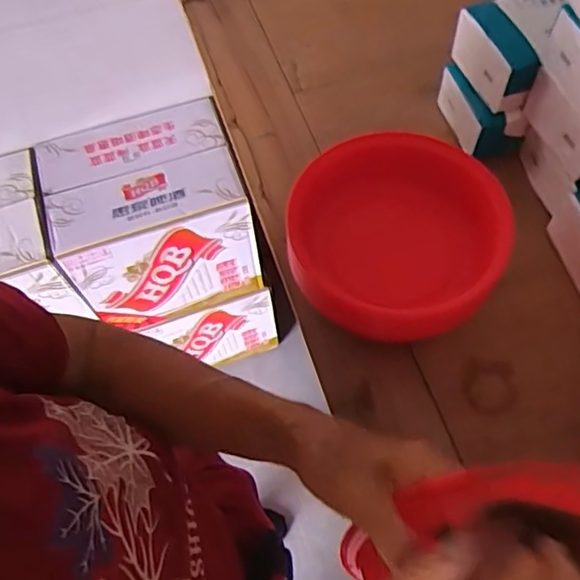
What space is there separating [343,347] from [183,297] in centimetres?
64.0

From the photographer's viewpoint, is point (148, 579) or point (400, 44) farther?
point (400, 44)

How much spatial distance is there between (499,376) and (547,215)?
16.8 cm

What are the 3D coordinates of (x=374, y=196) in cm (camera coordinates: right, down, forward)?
(7.3, -8.1, 51.1)

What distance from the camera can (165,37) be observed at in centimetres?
88.3

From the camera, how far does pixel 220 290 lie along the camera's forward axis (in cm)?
111.3

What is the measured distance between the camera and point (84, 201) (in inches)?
35.74

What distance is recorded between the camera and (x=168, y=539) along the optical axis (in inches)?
13.32

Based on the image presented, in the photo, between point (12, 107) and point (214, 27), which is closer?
point (214, 27)

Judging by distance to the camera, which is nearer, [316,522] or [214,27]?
[214,27]

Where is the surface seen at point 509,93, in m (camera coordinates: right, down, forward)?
(0.194, -0.174, 0.524)

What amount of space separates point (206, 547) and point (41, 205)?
2.268ft

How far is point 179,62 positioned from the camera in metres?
0.922

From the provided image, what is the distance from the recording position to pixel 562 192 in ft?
1.697

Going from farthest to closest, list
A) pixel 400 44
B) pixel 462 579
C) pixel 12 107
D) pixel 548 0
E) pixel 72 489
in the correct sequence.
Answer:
pixel 12 107
pixel 400 44
pixel 548 0
pixel 72 489
pixel 462 579

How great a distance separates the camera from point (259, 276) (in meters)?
1.110

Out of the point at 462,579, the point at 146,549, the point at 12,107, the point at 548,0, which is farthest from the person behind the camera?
the point at 12,107

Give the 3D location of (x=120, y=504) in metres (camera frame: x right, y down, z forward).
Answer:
(-0.090, 0.114, 0.314)

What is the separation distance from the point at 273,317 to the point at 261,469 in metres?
0.321

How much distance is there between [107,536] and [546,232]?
0.450 m

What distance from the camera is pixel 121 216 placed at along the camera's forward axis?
894mm

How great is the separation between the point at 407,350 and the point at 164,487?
24.3cm

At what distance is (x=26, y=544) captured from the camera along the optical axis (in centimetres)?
24.7
